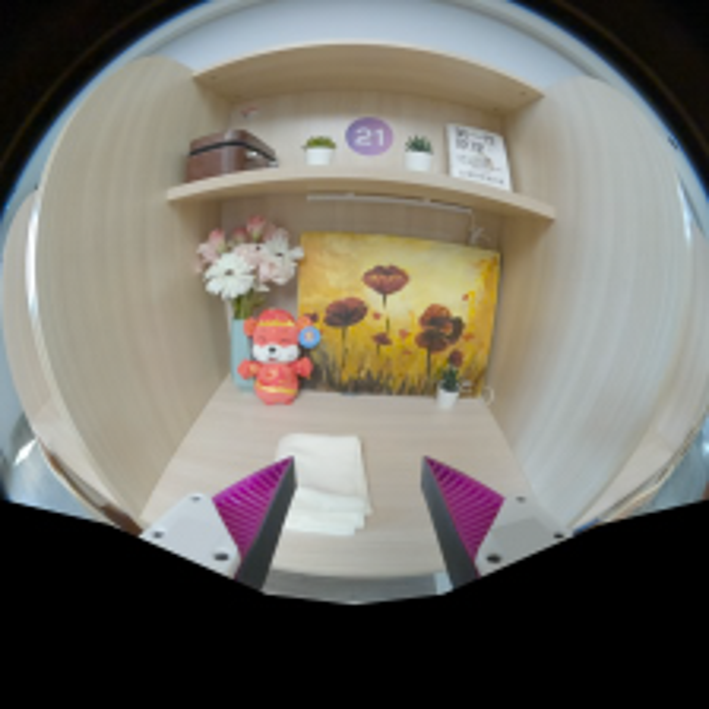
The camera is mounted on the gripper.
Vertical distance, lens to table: 16.3 inches
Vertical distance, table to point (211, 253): 14.2 inches
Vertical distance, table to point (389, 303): 9.2 inches
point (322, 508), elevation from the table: 1.0 inches
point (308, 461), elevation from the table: 1.1 inches
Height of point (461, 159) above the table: 23.8 inches
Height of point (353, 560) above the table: 0.0 inches
